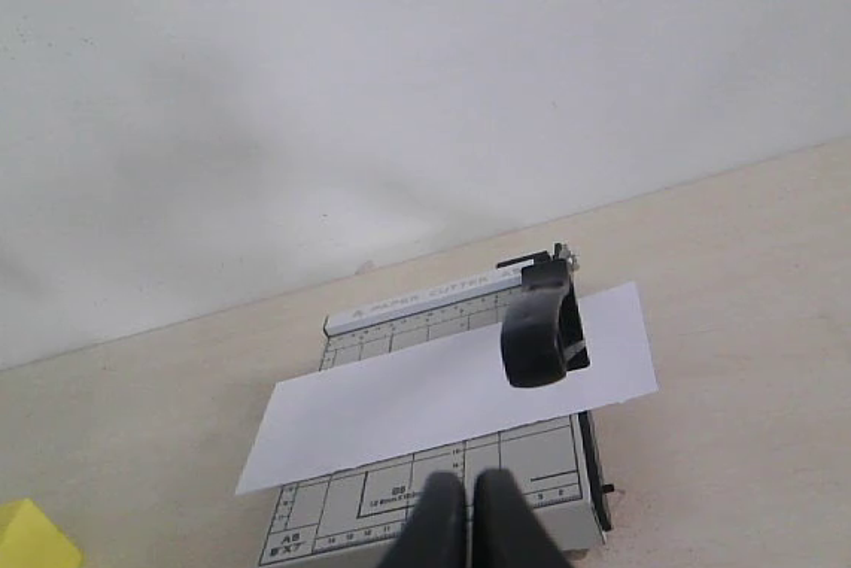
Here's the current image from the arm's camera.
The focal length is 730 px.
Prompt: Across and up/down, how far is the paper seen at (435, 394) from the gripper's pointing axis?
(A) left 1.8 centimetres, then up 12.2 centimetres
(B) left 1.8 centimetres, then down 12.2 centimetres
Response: B

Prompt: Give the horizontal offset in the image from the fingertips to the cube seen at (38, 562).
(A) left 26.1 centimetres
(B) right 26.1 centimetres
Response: A

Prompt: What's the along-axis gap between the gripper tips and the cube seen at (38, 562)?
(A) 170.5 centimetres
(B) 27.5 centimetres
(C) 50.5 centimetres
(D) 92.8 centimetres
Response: B

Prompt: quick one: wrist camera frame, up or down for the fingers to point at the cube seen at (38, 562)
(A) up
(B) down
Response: B

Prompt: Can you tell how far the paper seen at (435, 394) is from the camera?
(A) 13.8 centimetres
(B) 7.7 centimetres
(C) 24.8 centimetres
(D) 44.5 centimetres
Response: D

